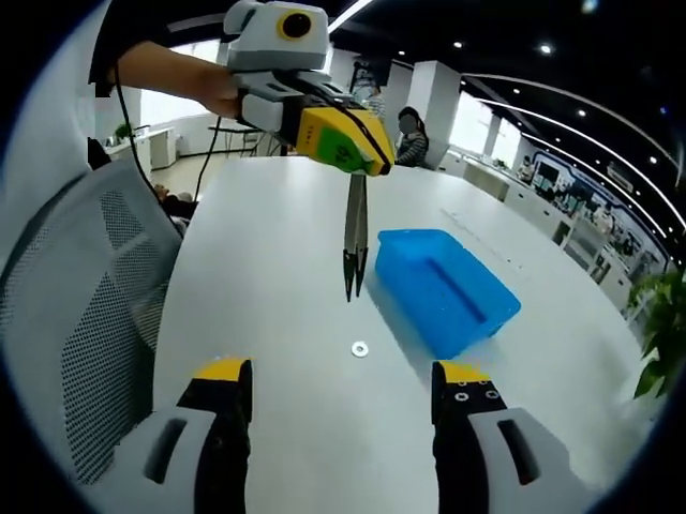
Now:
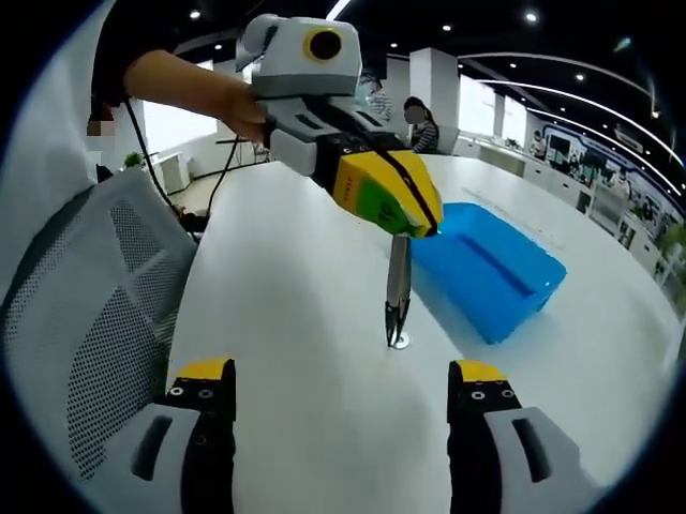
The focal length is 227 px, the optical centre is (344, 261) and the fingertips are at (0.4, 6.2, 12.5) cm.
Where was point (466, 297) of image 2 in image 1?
[422, 318]
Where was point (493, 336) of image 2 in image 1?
[443, 354]
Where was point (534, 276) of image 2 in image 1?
[489, 304]
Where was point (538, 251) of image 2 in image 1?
[496, 283]
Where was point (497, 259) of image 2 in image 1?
[457, 284]
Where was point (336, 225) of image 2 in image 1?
[313, 229]
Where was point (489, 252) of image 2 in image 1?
[450, 276]
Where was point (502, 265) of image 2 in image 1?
[461, 290]
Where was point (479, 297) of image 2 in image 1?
[433, 319]
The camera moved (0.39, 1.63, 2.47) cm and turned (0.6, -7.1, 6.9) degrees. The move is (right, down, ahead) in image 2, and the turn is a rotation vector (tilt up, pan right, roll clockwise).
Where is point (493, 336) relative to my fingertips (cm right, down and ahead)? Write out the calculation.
In image 1: (443, 354)
Lens distortion: too large to triangulate
Estimated depth ≈ 14.8 cm
Right of the camera ≈ 12.2 cm
Down from the camera ≈ 6.2 cm
Offset = (right, down, depth) - fingertips = (12.2, 6.2, 14.8) - (0.4, 6.2, 12.5) = (11.8, 0.0, 2.3) cm
Between the fingers? no
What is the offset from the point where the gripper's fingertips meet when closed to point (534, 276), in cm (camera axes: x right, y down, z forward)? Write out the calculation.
In image 1: (489, 304)
Lens distortion: too large to triangulate
Estimated depth ≈ 18.7 cm
Right of the camera ≈ 21.3 cm
Down from the camera ≈ 1.7 cm
Offset = (right, down, depth) - fingertips = (21.3, 1.7, 18.7) - (0.4, 6.2, 12.5) = (20.9, -4.5, 6.2) cm
Between the fingers? no
